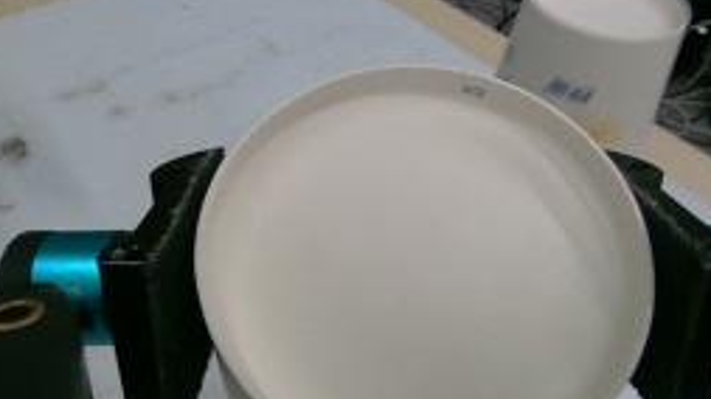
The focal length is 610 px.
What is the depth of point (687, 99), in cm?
155.0
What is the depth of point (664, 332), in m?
0.09
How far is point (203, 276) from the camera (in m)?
0.08
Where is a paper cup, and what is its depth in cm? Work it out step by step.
Position in the image: (602, 23)
Edge pixels: (515, 20), (668, 75)
Apparent span = √((668 − 515)² + (75 − 20)²) = 163 px
Actual span ≈ 5.3 cm
Distance from the camera = focal length × actual span / apparent span = 610 × 5.3 / 163 = 19.8 cm
